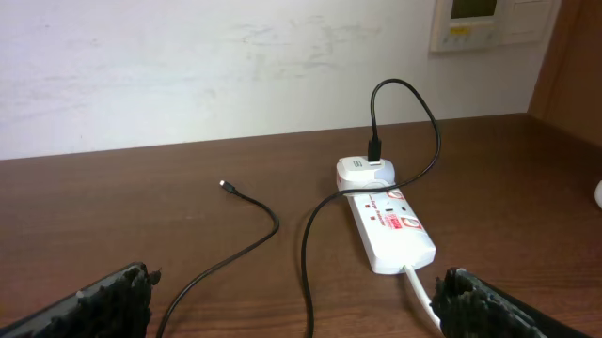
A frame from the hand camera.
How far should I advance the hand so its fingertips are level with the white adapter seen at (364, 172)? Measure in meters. 0.260 m.
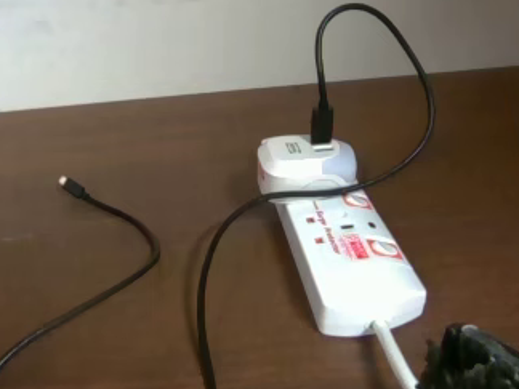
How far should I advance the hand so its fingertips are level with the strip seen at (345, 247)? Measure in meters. 0.205 m.
